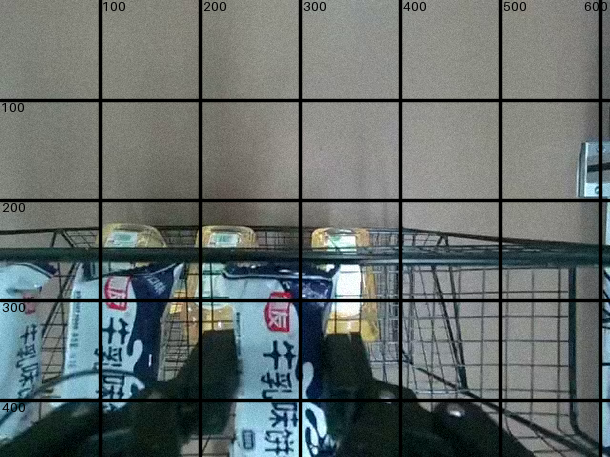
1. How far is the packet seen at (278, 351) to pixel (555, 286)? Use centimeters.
57.2 centimeters
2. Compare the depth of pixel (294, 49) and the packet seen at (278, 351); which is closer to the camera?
the packet seen at (278, 351)
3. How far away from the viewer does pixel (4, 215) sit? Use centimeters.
52.8 centimeters
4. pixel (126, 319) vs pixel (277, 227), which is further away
pixel (277, 227)
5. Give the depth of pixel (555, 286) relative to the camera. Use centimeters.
54.9 centimeters
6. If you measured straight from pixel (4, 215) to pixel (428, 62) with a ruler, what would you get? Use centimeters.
65.3 centimeters
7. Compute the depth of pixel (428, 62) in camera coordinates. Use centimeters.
53.1 centimeters
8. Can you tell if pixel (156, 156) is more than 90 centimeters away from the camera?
no
